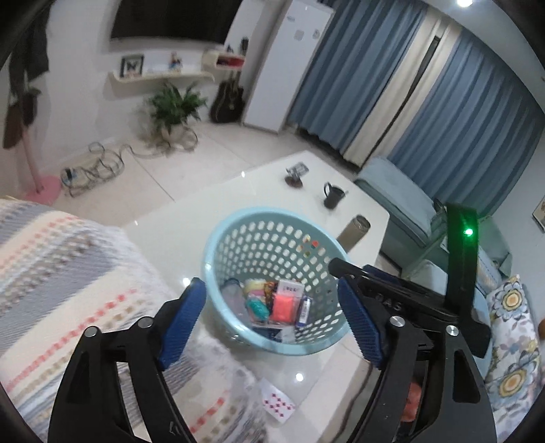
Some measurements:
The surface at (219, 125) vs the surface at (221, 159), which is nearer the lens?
The surface at (221, 159).
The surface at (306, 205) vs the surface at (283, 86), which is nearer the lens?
The surface at (306, 205).
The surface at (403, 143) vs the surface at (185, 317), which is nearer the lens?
The surface at (185, 317).
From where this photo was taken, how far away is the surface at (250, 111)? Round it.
2.1 meters.
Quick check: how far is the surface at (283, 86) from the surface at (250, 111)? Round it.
0.5 meters.
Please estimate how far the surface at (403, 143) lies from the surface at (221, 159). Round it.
1.9 meters.
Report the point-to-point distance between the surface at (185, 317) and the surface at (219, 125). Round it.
2.4 meters.
